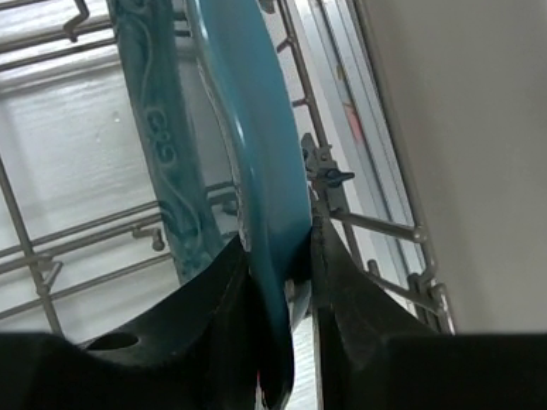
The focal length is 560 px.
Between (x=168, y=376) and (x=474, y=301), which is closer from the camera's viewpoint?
(x=168, y=376)

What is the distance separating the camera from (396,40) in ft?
1.13

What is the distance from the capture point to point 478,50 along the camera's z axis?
280 mm

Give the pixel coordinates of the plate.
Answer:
(191, 84)

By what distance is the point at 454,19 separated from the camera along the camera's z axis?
28.7 cm

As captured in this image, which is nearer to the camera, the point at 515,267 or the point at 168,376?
the point at 168,376

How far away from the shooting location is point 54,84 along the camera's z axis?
31.0 cm

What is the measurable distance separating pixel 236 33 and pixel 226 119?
0.063ft

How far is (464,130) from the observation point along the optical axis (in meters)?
0.32

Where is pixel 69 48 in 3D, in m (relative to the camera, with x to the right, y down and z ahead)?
(-0.112, -0.087, 0.309)

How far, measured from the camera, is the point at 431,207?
384 millimetres

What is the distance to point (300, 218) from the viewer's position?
0.412 feet

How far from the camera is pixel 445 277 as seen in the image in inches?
15.91

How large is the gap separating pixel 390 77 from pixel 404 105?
0.02 metres

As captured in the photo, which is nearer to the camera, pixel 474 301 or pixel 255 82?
pixel 255 82

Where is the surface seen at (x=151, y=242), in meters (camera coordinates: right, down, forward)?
(-0.070, 0.021, 0.331)
